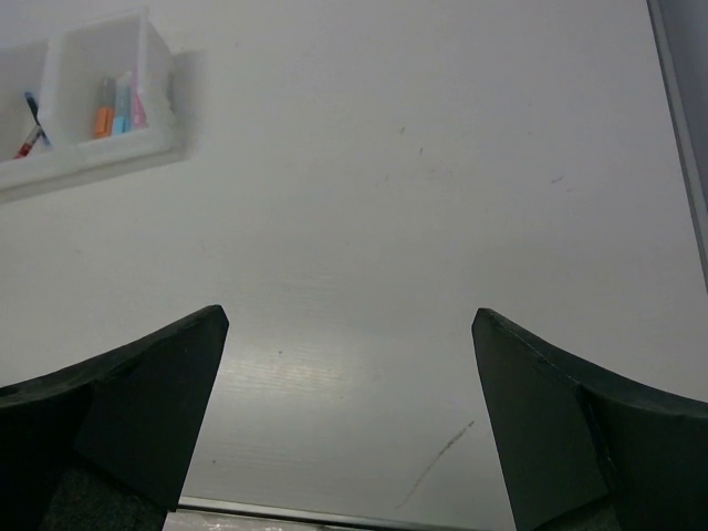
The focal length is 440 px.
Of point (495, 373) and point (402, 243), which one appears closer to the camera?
point (495, 373)

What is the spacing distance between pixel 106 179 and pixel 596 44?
0.616 metres

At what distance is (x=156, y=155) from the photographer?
53.4 cm

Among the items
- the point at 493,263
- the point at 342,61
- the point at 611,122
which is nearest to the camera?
the point at 493,263

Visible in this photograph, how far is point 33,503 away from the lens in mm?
68

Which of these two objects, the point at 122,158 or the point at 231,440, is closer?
the point at 231,440

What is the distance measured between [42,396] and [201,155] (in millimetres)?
499

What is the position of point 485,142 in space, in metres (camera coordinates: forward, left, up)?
(0.482, -0.135, 0.134)

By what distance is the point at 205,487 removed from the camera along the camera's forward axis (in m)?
0.394

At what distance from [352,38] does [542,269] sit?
381 millimetres

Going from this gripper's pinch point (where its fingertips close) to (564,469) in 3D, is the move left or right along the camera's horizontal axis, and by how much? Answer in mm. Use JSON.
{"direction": "right", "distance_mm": 45}

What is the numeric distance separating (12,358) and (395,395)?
0.414 metres

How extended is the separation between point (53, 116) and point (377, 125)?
365 mm

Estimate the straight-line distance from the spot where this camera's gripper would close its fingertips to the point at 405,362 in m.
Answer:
0.274

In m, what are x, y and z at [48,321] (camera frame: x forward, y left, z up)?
(0.475, 0.349, -0.065)

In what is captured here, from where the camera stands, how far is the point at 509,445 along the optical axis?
114 mm

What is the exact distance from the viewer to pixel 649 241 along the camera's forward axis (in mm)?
419

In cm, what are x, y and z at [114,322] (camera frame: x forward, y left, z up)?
(46.3, 26.8, -6.5)

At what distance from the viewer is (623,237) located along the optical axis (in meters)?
0.424

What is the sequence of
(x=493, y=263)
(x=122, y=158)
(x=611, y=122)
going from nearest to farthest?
(x=493, y=263) < (x=611, y=122) < (x=122, y=158)

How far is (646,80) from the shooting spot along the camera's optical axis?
48.4cm

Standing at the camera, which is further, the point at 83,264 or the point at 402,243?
the point at 83,264

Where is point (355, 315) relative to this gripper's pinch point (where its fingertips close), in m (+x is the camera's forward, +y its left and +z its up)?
(0.282, 0.002, -0.034)

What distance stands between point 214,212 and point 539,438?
0.462m

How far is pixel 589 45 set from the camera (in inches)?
20.11

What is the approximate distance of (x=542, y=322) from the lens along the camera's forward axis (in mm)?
406

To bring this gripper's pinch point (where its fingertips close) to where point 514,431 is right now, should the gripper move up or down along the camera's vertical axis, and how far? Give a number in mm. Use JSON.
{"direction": "down", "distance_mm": 24}
